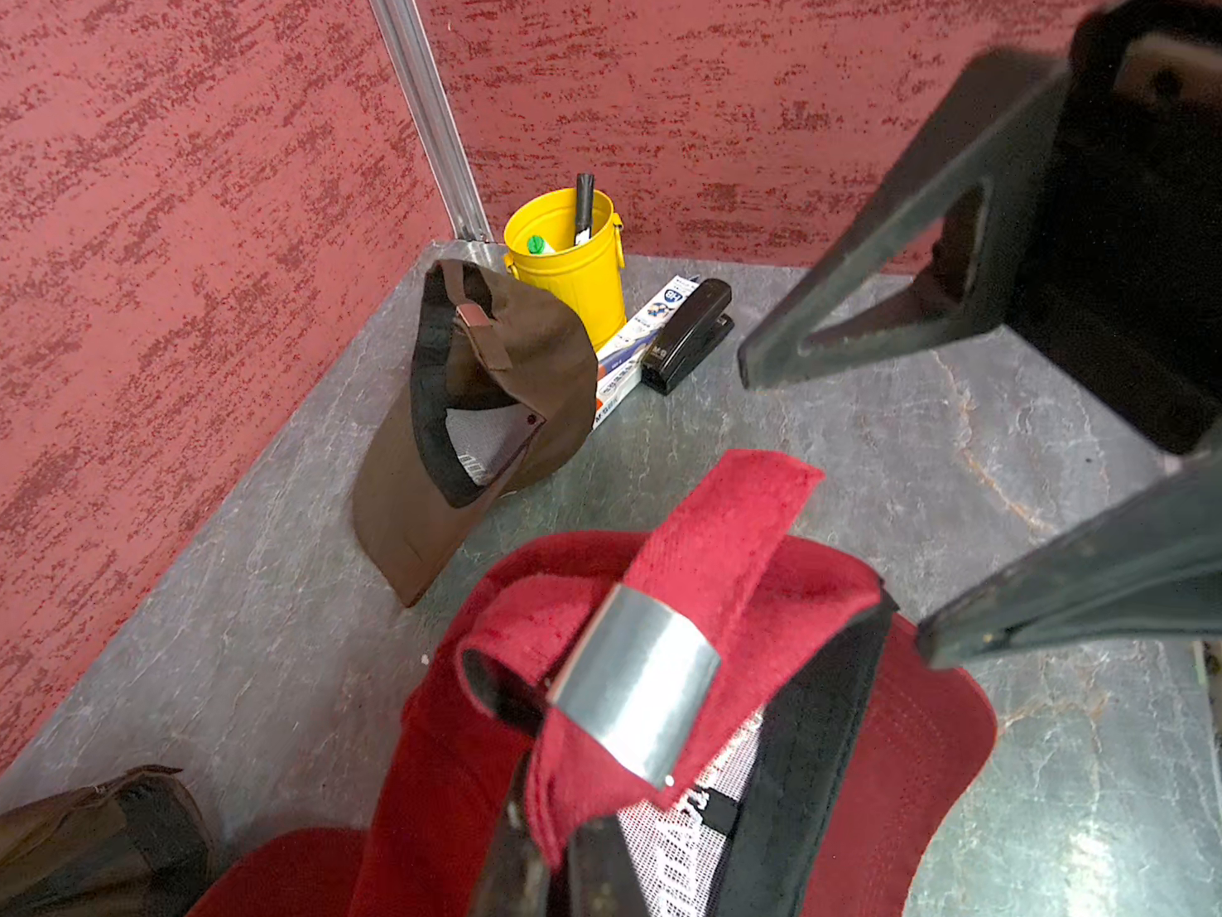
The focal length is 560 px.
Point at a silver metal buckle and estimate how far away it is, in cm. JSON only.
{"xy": [631, 687], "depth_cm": 7.6}
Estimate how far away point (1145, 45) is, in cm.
11.2
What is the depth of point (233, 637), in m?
0.45
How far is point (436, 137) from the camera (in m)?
0.67
